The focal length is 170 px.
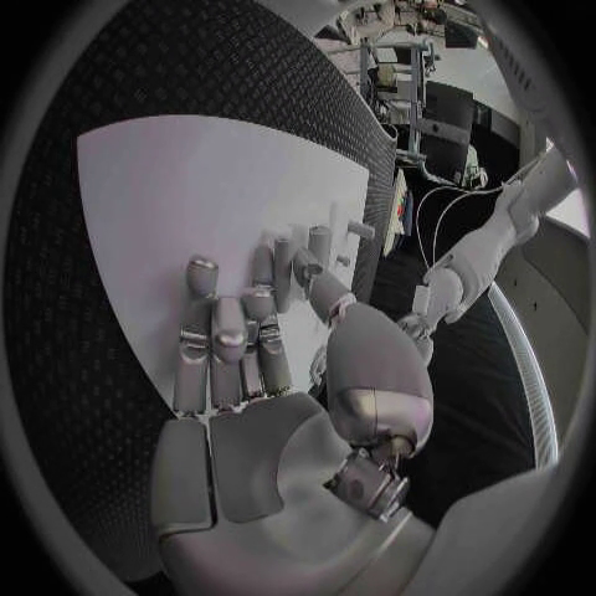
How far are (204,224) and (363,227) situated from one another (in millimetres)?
218

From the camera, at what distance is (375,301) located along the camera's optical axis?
1500 millimetres

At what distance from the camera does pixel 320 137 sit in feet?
0.486

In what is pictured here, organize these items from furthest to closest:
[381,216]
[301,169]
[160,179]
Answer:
[381,216]
[301,169]
[160,179]

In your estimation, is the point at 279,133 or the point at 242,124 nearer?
the point at 242,124

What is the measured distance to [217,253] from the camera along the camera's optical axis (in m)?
0.102

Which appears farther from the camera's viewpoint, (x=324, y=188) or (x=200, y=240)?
(x=324, y=188)

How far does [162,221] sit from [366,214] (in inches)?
14.58

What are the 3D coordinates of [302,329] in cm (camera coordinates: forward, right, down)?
(23.6, 1.3, 3.7)

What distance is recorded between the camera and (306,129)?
12.9cm

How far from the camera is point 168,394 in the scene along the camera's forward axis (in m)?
0.096

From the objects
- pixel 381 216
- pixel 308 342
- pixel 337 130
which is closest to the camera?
pixel 337 130

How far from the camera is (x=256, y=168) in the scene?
0.103 metres

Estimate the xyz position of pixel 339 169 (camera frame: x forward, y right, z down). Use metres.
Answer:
(0.188, 0.060, -0.132)

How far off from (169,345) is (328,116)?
0.233 metres

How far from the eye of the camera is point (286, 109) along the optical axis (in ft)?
0.345

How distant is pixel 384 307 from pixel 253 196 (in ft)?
5.226

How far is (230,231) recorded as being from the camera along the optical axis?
0.343 ft

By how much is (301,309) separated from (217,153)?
166 mm

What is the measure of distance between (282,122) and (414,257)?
8.053 feet

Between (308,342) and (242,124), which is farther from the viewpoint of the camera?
(308,342)

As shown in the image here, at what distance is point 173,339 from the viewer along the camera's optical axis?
3.62 inches

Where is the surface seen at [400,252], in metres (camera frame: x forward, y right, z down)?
(2.010, 1.483, -0.491)
